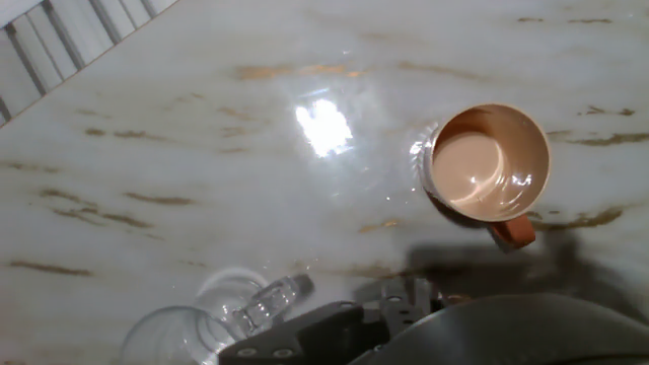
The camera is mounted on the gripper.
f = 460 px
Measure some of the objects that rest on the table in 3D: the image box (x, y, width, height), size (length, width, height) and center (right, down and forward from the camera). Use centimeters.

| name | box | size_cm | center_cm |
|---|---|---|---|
| orange mug | [420, 103, 131, 145] | [10.1, 8.0, 10.1] | [12.8, -1.1, 36.8] |

